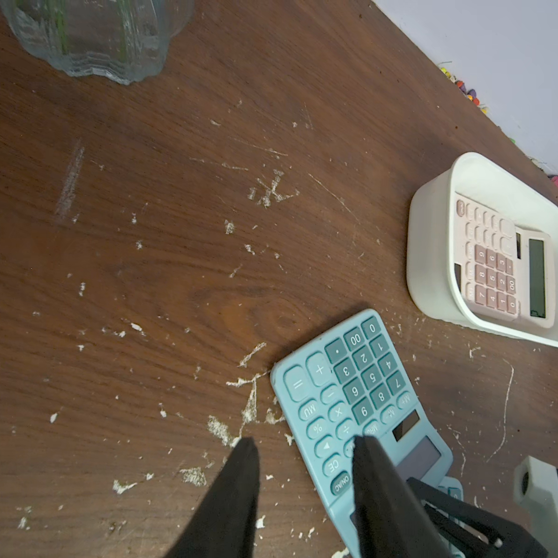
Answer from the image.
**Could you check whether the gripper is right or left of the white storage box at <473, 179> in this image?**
Left.

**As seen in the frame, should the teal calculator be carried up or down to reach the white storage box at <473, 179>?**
Up.

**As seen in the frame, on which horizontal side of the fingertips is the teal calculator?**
Right.

